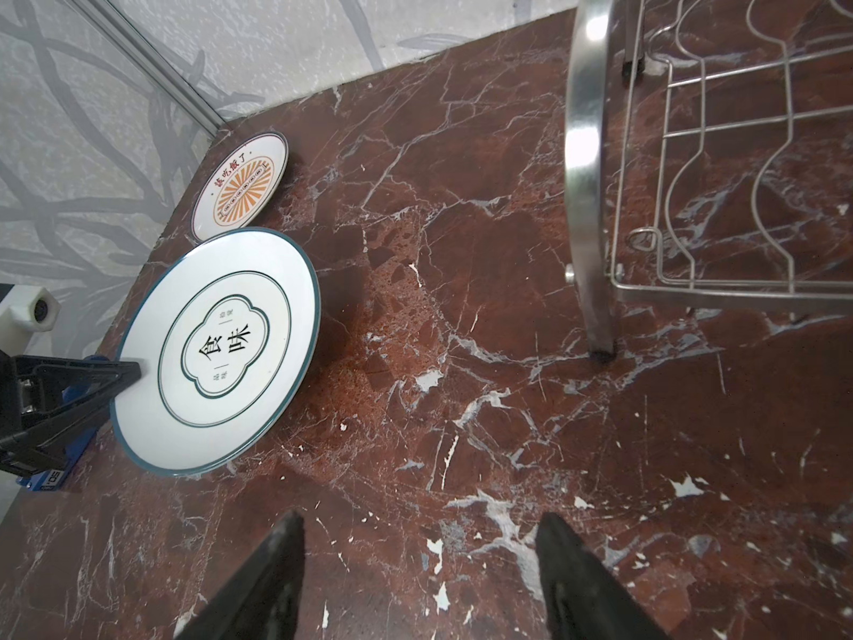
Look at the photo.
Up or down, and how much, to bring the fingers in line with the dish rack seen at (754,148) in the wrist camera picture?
The dish rack is 7.8 centimeters up.
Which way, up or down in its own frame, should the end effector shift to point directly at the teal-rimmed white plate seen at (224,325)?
In the gripper frame, pointing straight at the teal-rimmed white plate seen at (224,325) requires the gripper to move down.
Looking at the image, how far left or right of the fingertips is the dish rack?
Roughly 21.8 centimeters to the right for the dish rack.
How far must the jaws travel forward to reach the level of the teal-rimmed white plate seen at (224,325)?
It's 24.1 centimeters.
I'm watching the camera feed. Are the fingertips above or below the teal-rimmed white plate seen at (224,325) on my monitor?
The fingertips appear below the teal-rimmed white plate seen at (224,325) in the image.
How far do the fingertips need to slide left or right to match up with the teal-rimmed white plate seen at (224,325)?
For the teal-rimmed white plate seen at (224,325): 17.5 centimeters to the left.
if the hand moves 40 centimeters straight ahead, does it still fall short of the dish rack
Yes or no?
no
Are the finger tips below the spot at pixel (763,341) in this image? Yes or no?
Yes.
